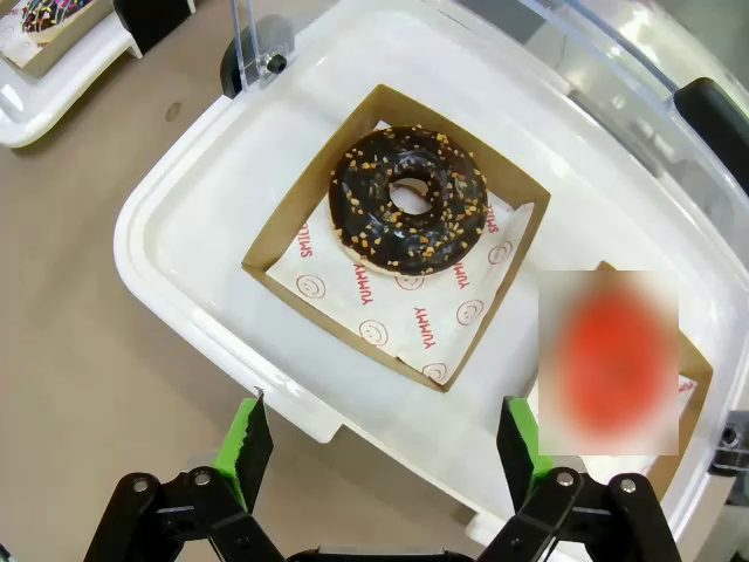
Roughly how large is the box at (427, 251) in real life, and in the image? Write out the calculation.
Actual size ≈ 13.2 cm
Edge pixels: (303, 172), (502, 298)
Apparent size = √((502 − 303)² + (298 − 172)²) = 236 px
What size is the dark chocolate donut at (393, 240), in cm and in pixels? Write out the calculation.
Actual size ≈ 8.9 cm
Edge pixels: (329, 200), (486, 200)
Apparent size = 486 − 329 = 157 px
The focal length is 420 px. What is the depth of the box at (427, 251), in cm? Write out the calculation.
Distance from the camera = focal length × actual size / apparent size = 420 × 13.2 / 236 = 23.5 cm
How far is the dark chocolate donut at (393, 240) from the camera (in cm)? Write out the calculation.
Distance from the camera = focal length × actual size / apparent size = 420 × 8.9 / 157 = 23.8 cm
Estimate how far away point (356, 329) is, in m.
0.238
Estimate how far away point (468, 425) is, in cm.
24.3
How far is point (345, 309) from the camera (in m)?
0.241
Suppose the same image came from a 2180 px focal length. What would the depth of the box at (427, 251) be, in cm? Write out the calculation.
Distance from the camera = focal length × actual size / apparent size = 2180 × 13.2 / 236 = 121.9 cm
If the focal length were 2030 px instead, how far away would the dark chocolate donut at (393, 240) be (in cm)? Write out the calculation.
Distance from the camera = focal length × actual size / apparent size = 2030 × 8.9 / 157 = 115.1 cm
